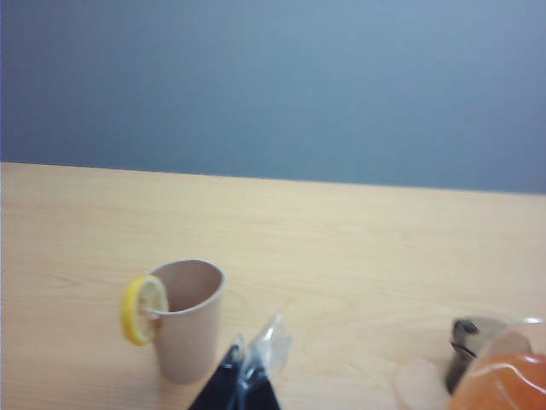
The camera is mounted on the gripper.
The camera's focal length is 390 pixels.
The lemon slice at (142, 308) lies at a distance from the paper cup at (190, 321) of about 4 centimetres.
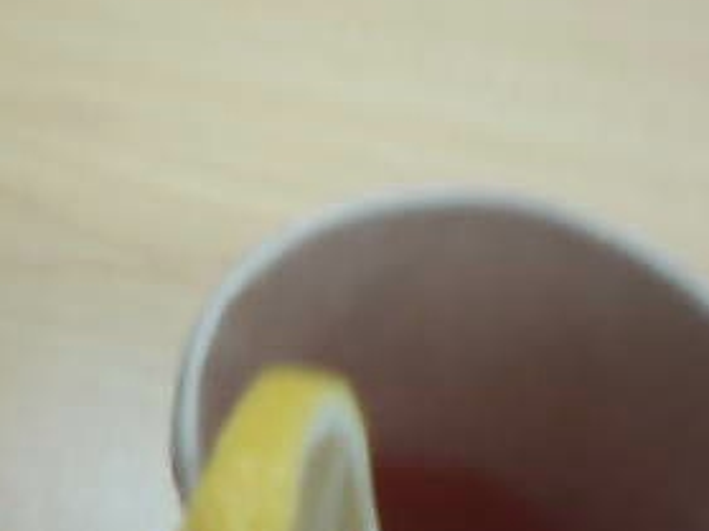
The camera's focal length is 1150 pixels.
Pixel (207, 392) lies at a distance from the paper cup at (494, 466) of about 7 centimetres.
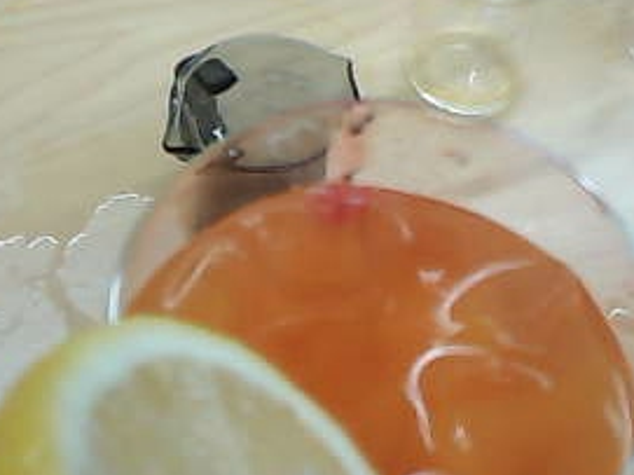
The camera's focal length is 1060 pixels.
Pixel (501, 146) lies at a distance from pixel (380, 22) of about 8 centimetres.
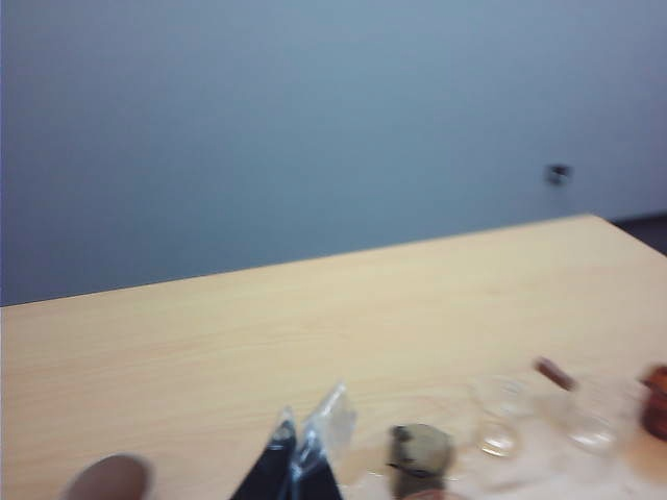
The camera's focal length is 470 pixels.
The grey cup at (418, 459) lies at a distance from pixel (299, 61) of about 150 centimetres.
